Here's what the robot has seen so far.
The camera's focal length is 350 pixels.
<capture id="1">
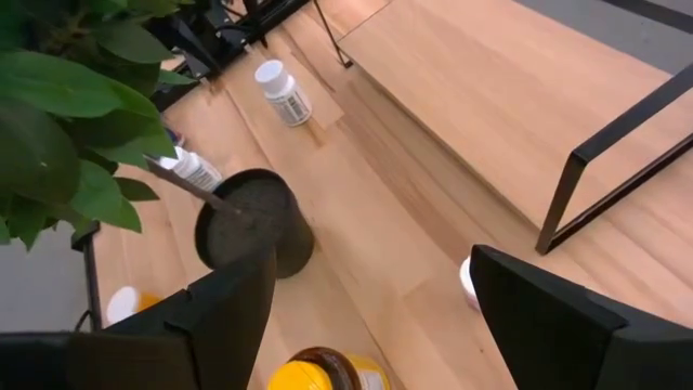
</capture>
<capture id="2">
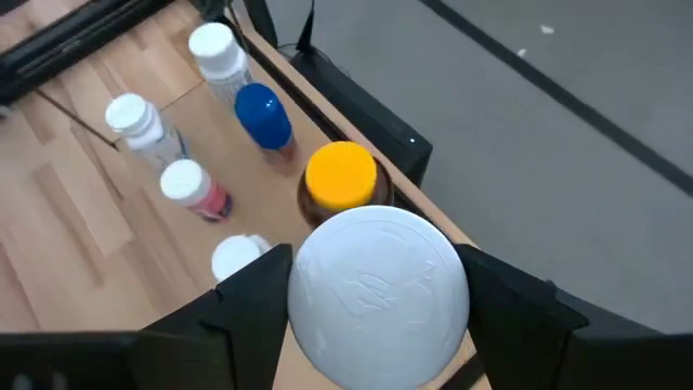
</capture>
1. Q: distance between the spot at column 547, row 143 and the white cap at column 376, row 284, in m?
1.463 metres
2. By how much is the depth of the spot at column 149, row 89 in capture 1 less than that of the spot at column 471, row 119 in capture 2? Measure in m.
1.190 metres
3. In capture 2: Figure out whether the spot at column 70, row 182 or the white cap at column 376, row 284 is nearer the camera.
The white cap at column 376, row 284
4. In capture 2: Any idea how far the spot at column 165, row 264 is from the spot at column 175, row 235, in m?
0.035 metres
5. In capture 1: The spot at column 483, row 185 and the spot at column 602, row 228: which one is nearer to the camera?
The spot at column 602, row 228
